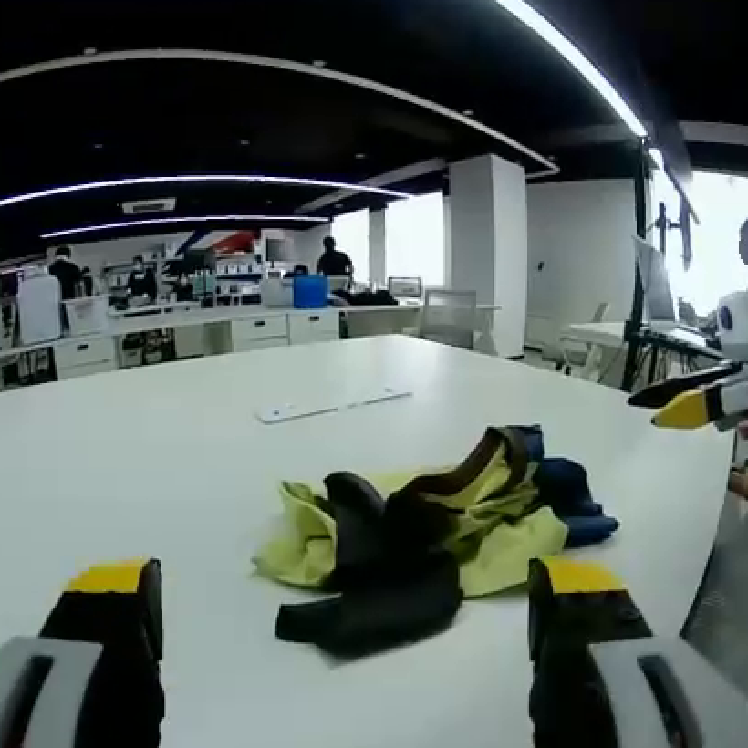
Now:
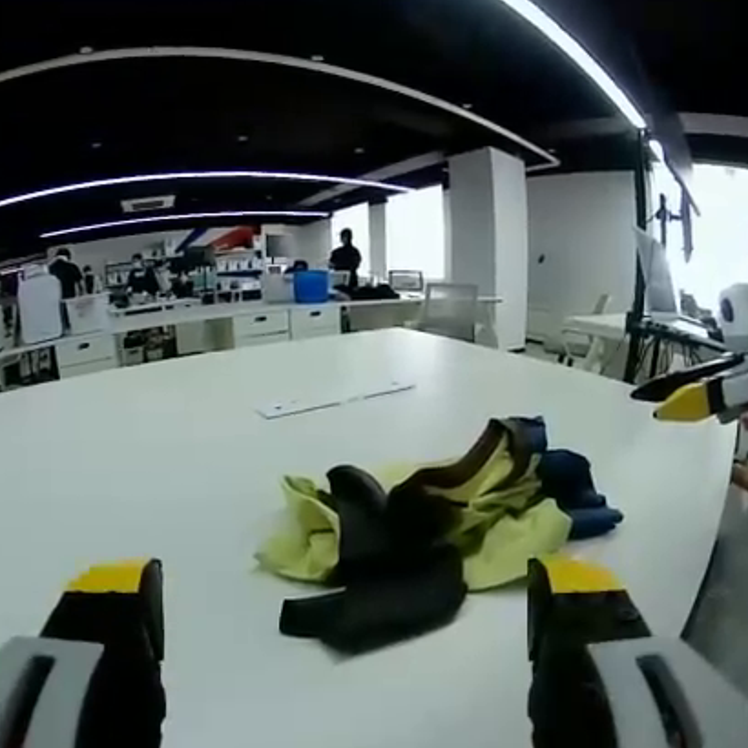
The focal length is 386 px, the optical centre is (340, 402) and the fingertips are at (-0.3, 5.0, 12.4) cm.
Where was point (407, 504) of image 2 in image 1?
[404, 510]
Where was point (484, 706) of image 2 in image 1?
[483, 707]
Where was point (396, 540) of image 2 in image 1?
[393, 547]
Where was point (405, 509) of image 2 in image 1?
[402, 516]
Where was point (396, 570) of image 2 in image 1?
[393, 576]
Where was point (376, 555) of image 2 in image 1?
[373, 561]
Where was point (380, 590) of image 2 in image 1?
[376, 596]
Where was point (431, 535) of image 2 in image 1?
[428, 542]
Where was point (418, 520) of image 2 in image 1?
[415, 527]
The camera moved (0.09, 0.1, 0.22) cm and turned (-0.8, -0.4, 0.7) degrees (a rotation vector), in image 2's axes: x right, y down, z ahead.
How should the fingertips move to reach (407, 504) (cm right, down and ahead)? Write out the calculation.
Same point in image 1: (404, 510)
Lens distortion: small
Without the rotation = (404, 510) rotated by (0.8, 0.4, -0.7) degrees = (408, 504)
Disparity in x = 408 - 407 = 1 px, too small to triangulate
Depth by eye: about 26.5 cm
Right of the camera: about 4.7 cm
Down from the camera: about 7.3 cm
From the fingertips = (right, down, depth) - fingertips = (4.7, 7.3, 26.5) - (-0.3, 5.0, 12.4) = (5.0, 2.3, 14.1) cm
Would the fingertips close on that exact spot? no
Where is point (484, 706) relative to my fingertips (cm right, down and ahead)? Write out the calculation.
Same point in image 1: (483, 707)
Lens distortion: too large to triangulate
Depth by eye: about 15.1 cm
Right of the camera: about 7.9 cm
Down from the camera: about 16.8 cm
From the fingertips = (right, down, depth) - fingertips = (7.9, 16.8, 15.1) - (-0.3, 5.0, 12.4) = (8.2, 11.8, 2.7) cm
Would the fingertips close on that exact spot? no
